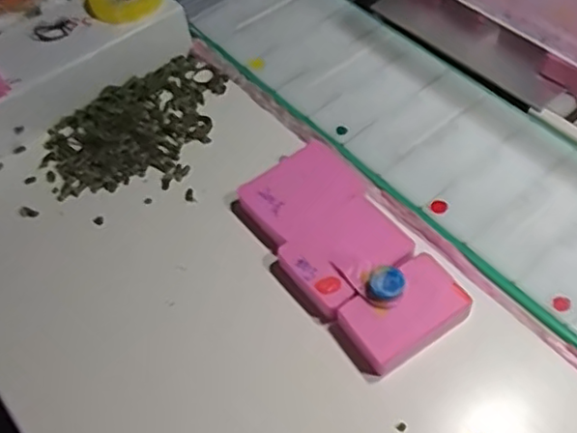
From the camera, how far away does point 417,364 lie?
62.2cm

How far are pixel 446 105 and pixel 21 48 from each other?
32.3cm

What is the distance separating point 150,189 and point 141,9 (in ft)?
0.487

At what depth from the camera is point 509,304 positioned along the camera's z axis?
37.7cm

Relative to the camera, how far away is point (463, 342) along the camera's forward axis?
2.038 ft

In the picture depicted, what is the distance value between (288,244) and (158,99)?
182mm

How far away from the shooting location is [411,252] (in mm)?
385

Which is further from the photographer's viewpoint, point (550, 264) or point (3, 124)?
point (3, 124)

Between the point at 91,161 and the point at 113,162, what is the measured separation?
17 millimetres

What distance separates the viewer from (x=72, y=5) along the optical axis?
0.519 m

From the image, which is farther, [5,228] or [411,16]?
[411,16]

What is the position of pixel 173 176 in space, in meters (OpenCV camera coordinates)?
(-0.081, -0.028, 0.458)

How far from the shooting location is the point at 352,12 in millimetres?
539

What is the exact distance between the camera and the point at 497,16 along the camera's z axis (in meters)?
0.393

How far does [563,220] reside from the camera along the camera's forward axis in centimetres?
39.6

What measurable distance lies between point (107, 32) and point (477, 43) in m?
0.303

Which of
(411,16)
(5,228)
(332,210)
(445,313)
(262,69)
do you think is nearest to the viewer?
(445,313)

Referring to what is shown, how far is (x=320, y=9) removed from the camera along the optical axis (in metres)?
0.544

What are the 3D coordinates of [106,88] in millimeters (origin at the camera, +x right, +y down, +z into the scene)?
(-140, -99, 502)

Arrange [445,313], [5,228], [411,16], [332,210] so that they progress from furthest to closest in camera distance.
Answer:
[411,16], [5,228], [332,210], [445,313]

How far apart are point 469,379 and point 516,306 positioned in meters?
0.271

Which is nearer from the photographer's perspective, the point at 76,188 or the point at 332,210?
the point at 332,210

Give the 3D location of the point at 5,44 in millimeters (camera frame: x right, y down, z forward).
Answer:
(-216, -131, 500)
